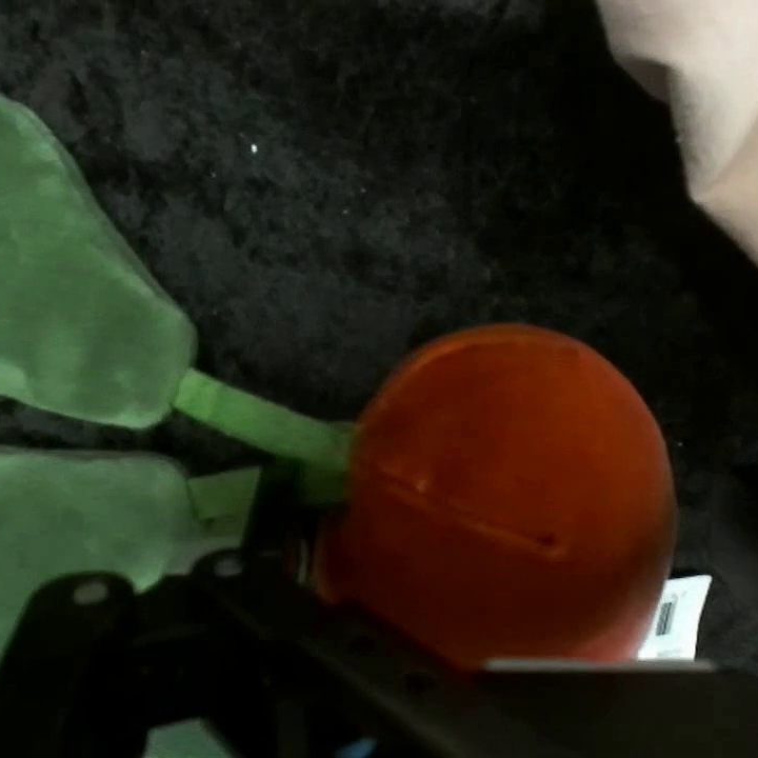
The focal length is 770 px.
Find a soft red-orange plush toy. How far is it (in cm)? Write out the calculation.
Position in the image: (498, 543)
Edge pixels: (353, 446), (670, 555)
Apparent span = sqrt((670 - 353)^2 + (555 - 446)^2) = 335 px
Actual span: about 6.4 cm
Depth = focal length * actual span / apparent span = 770 * 6.4 / 335 = 14.7 cm
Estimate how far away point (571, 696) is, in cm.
9.1
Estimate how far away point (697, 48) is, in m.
0.130
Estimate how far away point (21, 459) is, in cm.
18.2
